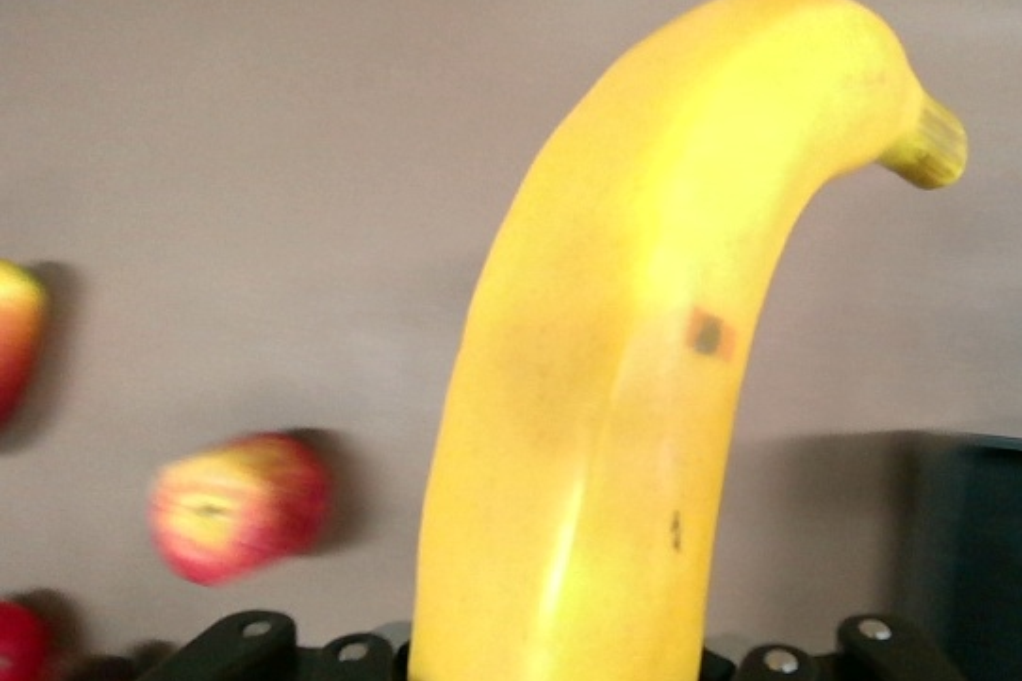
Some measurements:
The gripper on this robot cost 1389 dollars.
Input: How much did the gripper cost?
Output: 1389 dollars
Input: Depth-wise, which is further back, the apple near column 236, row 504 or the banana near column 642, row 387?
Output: The apple
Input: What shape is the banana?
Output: The banana is long and curved, bending over toward its stem at the top.
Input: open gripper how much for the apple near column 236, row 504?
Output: 6.0 centimetres
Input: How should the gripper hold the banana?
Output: It should hold the banana gently but securely around its body so that it doesn't get squashed or slip.
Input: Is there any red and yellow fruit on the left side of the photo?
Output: Yes, there is red and yellow fruit on the left side.
